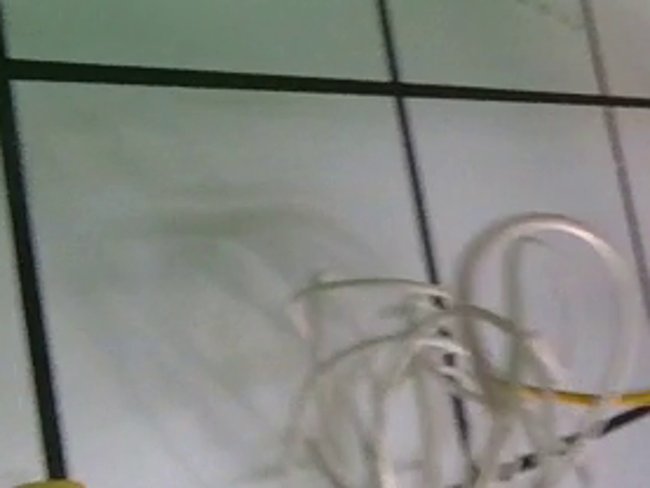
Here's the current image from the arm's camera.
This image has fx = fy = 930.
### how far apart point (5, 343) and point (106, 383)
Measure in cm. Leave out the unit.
1.9

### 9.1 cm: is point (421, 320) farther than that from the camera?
yes

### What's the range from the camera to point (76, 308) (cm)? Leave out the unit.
17.2

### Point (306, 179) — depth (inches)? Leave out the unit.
8.3

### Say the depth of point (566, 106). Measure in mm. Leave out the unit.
283

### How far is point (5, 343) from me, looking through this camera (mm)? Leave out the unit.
163

